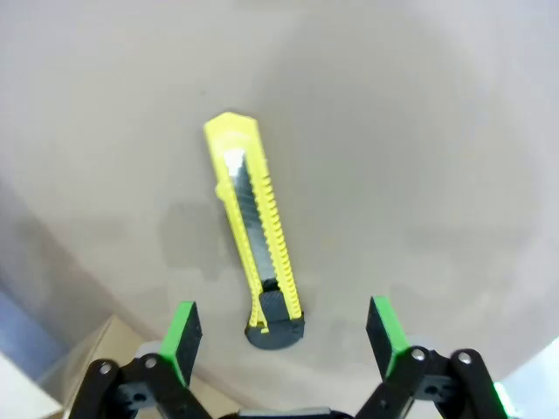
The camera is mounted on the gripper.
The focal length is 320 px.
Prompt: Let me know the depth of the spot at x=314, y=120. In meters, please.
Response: Maybe 0.143 m.

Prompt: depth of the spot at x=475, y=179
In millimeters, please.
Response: Its depth is about 154 mm.

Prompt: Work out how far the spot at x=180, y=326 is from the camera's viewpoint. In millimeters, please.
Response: Close to 120 mm.

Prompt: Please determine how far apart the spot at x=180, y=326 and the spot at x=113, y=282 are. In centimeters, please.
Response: ~9.4 cm

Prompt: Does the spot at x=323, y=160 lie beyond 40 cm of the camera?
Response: no

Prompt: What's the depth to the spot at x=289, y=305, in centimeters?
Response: The camera is 17.8 cm from the spot at x=289, y=305.

